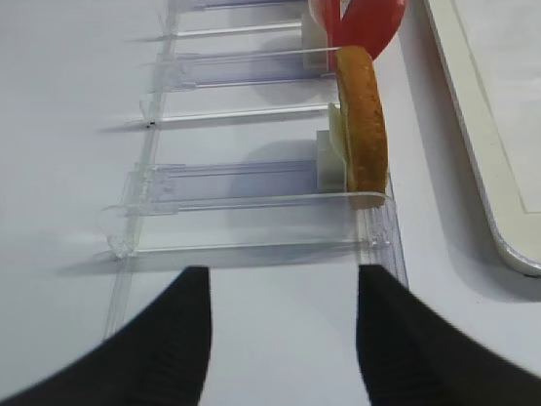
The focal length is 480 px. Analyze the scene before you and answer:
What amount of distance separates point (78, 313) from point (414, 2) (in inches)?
15.25

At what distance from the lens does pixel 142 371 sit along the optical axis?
7.3 centimetres

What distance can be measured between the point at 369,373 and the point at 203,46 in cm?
38.7

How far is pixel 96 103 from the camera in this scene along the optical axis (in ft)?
1.348

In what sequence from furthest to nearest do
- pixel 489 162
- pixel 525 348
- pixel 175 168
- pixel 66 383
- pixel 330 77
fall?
pixel 330 77
pixel 175 168
pixel 489 162
pixel 525 348
pixel 66 383

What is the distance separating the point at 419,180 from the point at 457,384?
0.283 metres

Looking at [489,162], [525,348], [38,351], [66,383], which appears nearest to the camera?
[66,383]

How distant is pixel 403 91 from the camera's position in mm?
384

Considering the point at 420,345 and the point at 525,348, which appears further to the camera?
the point at 525,348

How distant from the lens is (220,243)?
0.324 metres

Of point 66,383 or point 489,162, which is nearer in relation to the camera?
point 66,383

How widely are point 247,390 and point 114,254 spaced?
12.9cm

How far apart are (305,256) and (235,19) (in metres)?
0.262

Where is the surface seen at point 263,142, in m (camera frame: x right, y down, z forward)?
(-0.005, -0.047, 0.369)

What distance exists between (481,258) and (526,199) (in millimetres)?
57

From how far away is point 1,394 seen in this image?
286 mm

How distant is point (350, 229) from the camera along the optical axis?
319mm

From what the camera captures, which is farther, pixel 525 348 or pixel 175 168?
pixel 175 168

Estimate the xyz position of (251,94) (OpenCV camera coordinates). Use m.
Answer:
(-0.016, -0.091, 0.399)

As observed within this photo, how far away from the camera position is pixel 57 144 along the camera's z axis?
38.9cm

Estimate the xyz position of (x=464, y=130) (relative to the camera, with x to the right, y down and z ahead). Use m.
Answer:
(0.140, -0.053, 0.343)

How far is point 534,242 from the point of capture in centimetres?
29.8

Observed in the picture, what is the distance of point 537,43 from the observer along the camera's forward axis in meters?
0.392
